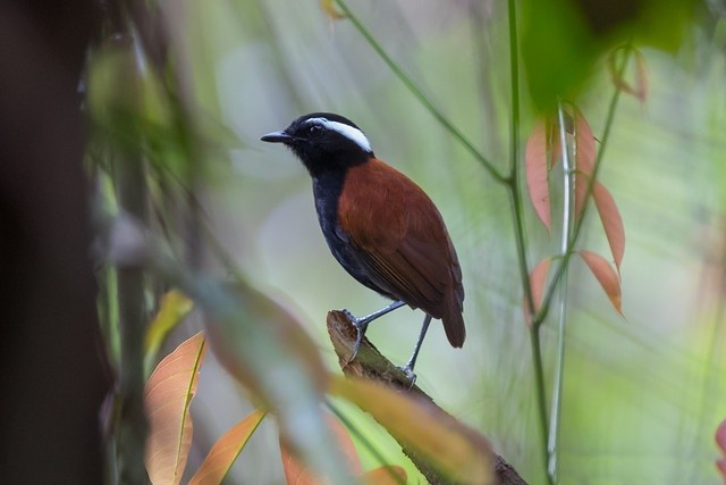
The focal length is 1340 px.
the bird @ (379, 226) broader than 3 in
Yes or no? no
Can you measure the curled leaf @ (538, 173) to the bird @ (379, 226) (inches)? 3.3 in
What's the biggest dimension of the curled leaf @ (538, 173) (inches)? 1.8 in
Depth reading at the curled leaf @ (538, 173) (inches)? 22.6 in
